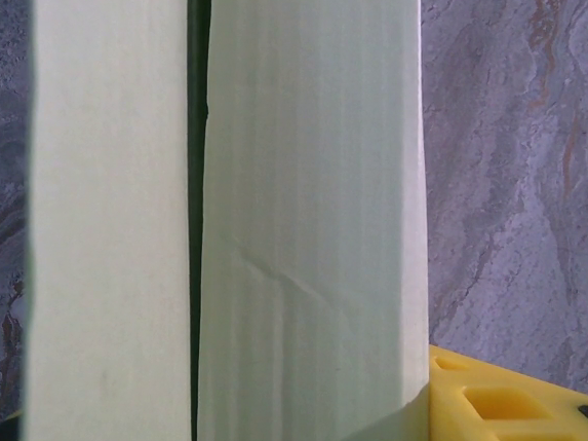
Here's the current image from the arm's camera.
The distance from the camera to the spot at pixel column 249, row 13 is 7cm.
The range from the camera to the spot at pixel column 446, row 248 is 17cm.
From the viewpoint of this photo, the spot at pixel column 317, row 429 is 7cm away.
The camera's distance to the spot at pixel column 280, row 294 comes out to 7cm.
